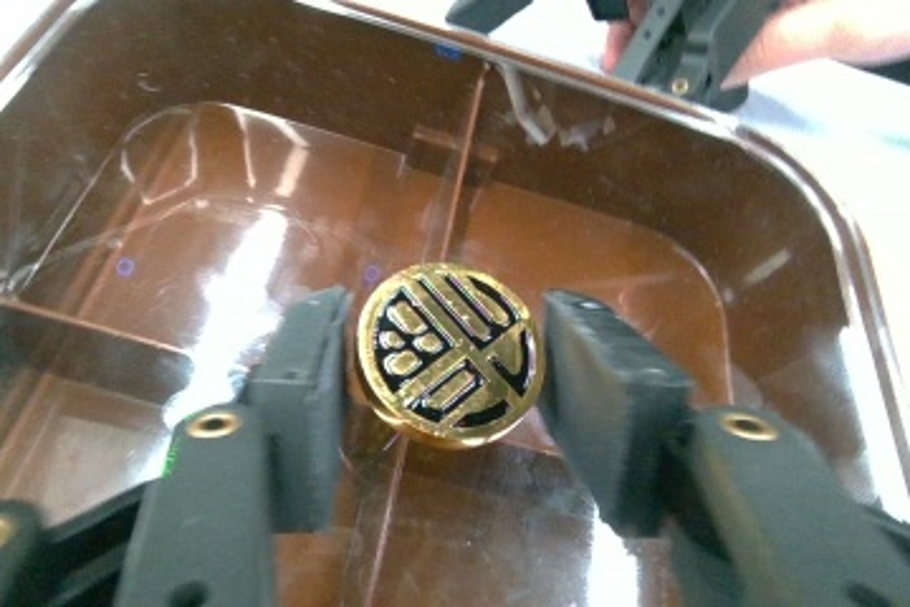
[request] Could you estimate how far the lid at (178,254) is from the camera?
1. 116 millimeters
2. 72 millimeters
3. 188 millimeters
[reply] 3
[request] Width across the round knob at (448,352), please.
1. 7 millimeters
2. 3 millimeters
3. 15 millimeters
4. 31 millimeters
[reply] 4
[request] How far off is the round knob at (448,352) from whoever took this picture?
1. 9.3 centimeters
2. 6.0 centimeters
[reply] 1
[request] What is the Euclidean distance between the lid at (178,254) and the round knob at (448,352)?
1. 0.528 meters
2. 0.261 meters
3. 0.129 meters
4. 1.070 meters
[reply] 3
